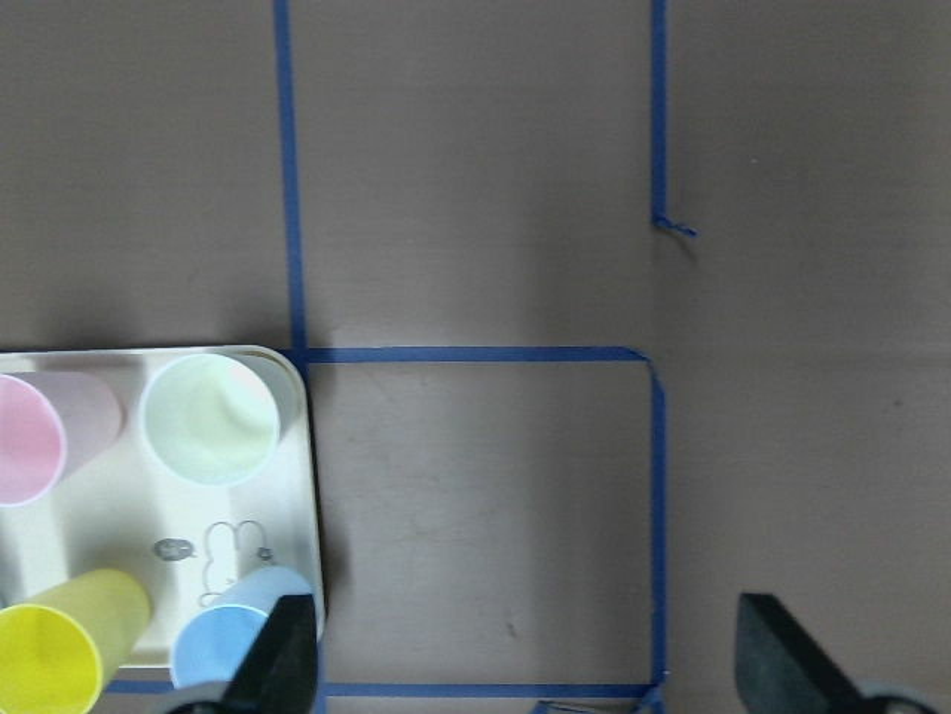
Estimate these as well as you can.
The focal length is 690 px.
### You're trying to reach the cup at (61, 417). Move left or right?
left

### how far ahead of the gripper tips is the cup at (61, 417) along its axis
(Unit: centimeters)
22.4

